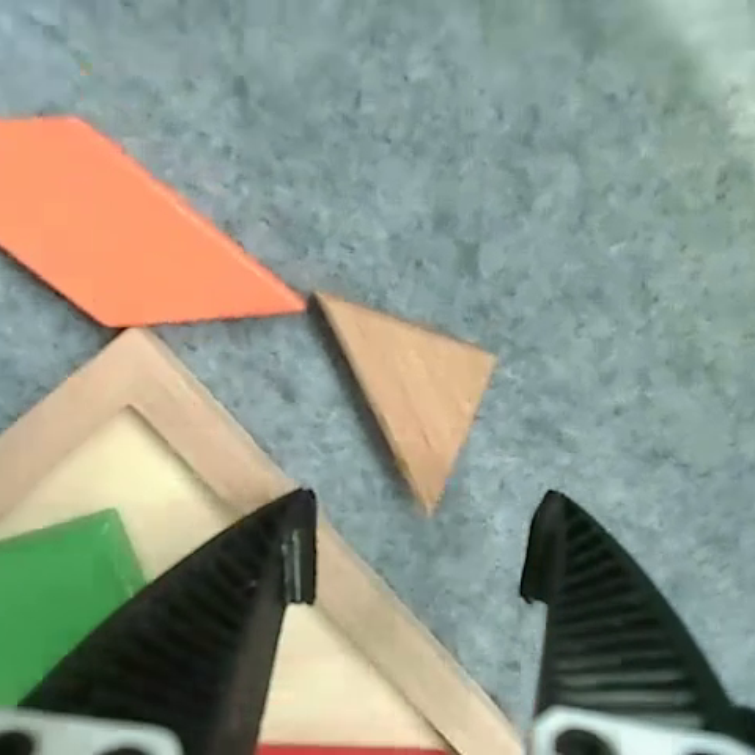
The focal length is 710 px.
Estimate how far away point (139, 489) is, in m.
0.134
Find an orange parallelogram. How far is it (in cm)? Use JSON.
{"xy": [79, 213], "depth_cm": 11.9}
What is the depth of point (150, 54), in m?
0.122
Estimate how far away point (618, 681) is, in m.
0.082
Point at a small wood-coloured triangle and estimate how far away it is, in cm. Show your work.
Pixel: (416, 386)
Edges: (368, 404), (480, 349)
Size in the image = √((480 − 368)² + (404 − 349)²) = 125 px
Real size ≈ 2.4 cm
Distance from the camera = focal length × real size / size in the image = 710 × 2.4 / 125 = 13.6 cm
